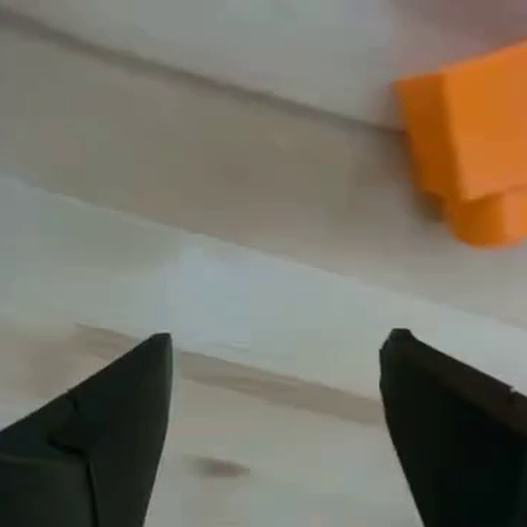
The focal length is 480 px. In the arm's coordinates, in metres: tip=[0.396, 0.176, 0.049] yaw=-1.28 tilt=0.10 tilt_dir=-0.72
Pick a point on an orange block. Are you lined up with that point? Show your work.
Orange block: pixel (514, 109)
Going straight down, the gripper lands at: (244, 269)
Error right in the image ≈ 0.071 m
Error up in the image ≈ 0.053 m
Image right, in the arm's axes = (cos(yaw), sin(yaw)) = (cos(-1.28), sin(-1.28)) = (0.287, -0.958)
Image up, in the arm's axes = (-sin(yaw), cos(yaw)) = (0.958, 0.287)
Move = error right × image right + error up × image up = 0.071 × (0.287, -0.958) + 0.053 × (0.958, 0.287) = (0.071, -0.053) m
Goal = tip + move = (0.396, 0.176) + (0.071, -0.053) = (0.467, 0.123) m
Length of the move = √(0.071² + (-0.053)²) = 0.089 m
Lined up (within 0.02 m)? 0.089 ≥ 0.02, so no
